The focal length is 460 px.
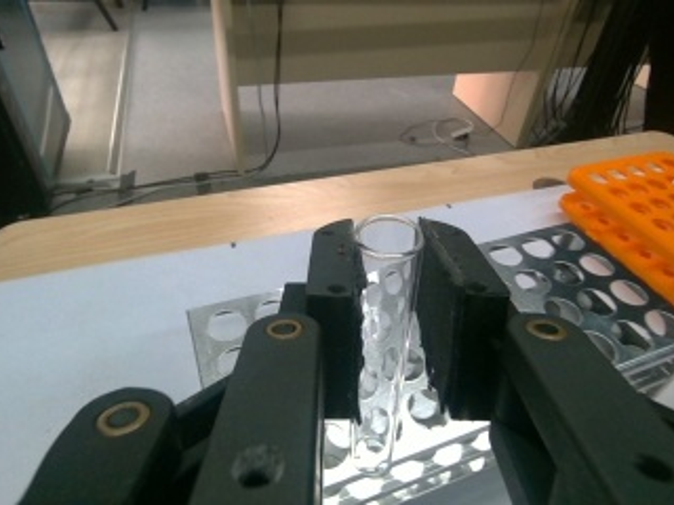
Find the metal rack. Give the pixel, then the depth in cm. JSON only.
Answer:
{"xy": [569, 285], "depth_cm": 24.9}

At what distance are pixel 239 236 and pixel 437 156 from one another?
4.813ft

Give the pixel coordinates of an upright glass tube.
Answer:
(382,325)

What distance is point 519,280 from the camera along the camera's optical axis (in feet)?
0.821

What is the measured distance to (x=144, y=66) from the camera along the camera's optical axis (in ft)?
7.940

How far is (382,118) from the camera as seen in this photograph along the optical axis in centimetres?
201.9

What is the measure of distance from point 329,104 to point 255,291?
1.912 m

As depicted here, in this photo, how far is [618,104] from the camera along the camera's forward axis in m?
1.367

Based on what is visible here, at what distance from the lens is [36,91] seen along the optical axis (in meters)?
1.486

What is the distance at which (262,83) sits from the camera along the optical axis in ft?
4.730

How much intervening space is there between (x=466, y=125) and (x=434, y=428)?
2.005m

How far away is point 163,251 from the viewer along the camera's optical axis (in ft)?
1.275

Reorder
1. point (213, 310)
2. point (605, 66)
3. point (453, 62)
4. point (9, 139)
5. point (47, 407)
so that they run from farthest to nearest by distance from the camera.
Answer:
point (453, 62) > point (605, 66) > point (9, 139) > point (47, 407) > point (213, 310)

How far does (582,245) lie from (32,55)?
1801 millimetres

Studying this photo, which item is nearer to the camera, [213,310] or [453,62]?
[213,310]

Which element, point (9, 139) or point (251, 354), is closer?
point (251, 354)

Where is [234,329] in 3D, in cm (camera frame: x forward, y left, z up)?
(21.8, 4.9, -3.7)

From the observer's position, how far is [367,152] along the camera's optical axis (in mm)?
1786

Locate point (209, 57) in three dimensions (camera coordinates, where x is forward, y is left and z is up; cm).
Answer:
(255.0, 71.2, 109.0)
